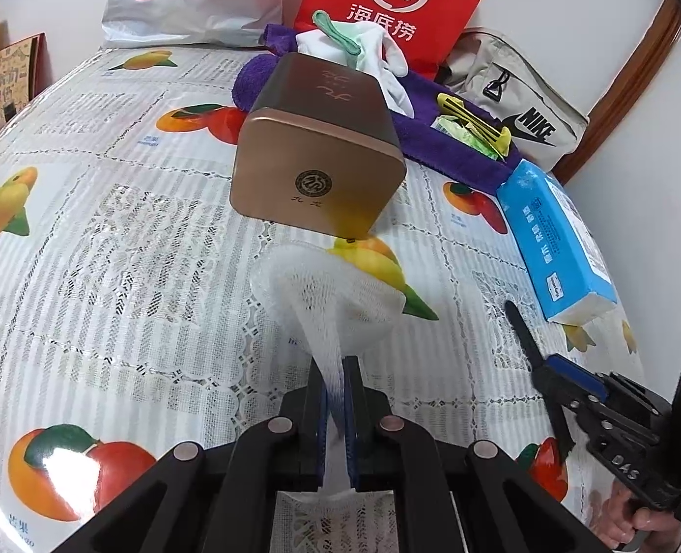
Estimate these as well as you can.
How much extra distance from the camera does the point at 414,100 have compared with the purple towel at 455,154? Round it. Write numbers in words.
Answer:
eleven centimetres
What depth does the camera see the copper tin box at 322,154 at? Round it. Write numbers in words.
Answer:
thirteen centimetres
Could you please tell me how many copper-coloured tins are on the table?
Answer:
Just one.
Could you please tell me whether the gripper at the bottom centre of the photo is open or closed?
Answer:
It is nearly closed, with its jaws pinching a thin white material.
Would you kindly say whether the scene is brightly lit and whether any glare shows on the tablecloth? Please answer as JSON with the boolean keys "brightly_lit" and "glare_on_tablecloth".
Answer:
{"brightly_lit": true, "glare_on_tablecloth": true}
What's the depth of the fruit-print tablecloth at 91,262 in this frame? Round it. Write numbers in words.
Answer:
eleven centimetres
